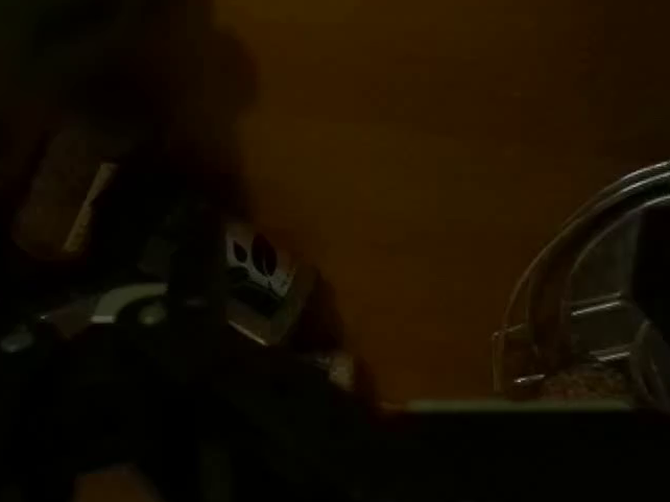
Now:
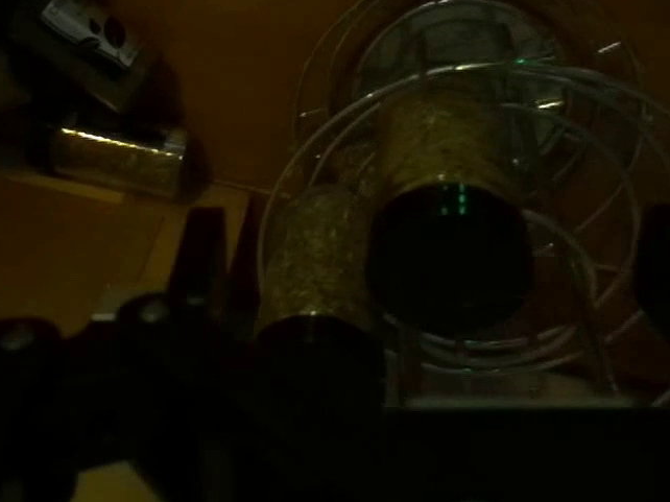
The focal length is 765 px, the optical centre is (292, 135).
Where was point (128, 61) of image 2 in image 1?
[282, 290]
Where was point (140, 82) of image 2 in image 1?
[297, 316]
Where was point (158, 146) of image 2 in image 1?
hidden
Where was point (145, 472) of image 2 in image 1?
on the gripper
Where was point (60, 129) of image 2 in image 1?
hidden
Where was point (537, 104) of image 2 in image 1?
out of view
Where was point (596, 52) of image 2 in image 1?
out of view
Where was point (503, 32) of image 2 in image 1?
out of view
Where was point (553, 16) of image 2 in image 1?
out of view
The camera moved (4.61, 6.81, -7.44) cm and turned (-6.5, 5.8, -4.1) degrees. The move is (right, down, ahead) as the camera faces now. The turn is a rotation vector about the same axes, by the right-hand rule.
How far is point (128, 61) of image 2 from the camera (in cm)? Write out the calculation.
In image 1: (282, 290)
Lens distortion: small
With the camera's turn undone = (282, 290) rotated by (6.5, -5.8, 4.1) degrees = (197, 198)
Disparity in y = 198 - 61 = 137 px
Pixels from centre = 198 - 135 = 63 px
Depth = (focal length * move down - pixels from centre * move ahead) / disparity = (765 * 6.81 - 63 * (-7.44)) / 137 = (5209.65 - (-468.72)) / 137 = 5678.37 / 137 = 41.4 cm
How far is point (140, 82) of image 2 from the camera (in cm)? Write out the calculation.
In image 1: (297, 316)
Lens distortion: small
With the camera's turn undone = (297, 316) rotated by (6.5, -5.8, 4.1) degrees = (210, 224)
Disparity in y = 224 - 82 = 142 px
Pixels from centre = 224 - 135 = 89 px
Depth = (focal length * move down - pixels from centre * move ahead) / disparity = (765 * 6.81 - 89 * (-7.44)) / 142 = (5209.65 - (-662.16)) / 142 = 5871.81 / 142 = 41.4 cm
